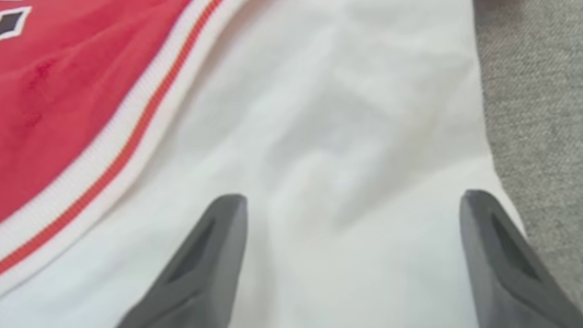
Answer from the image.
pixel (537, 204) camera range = 105 millimeters
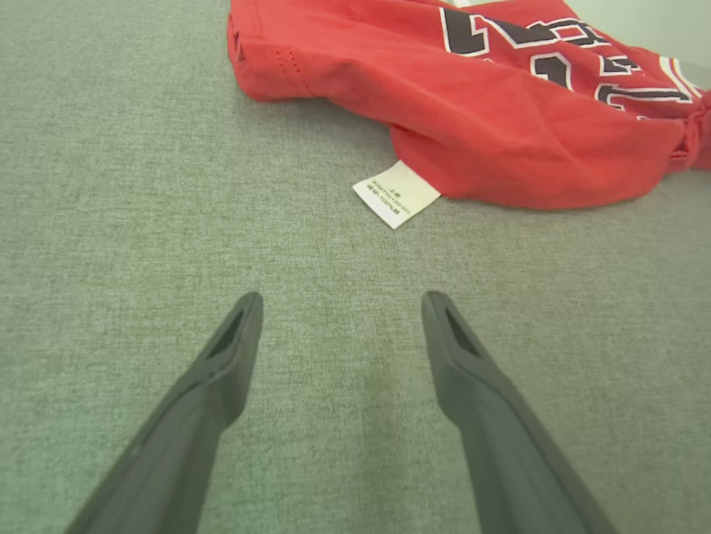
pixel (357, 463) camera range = 116 millimeters
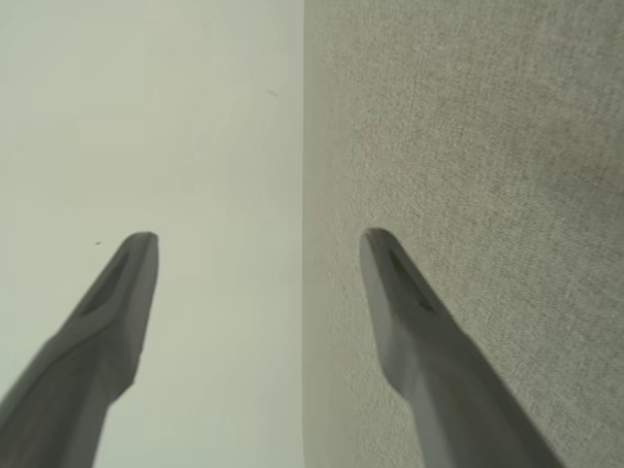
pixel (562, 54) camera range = 134 millimeters
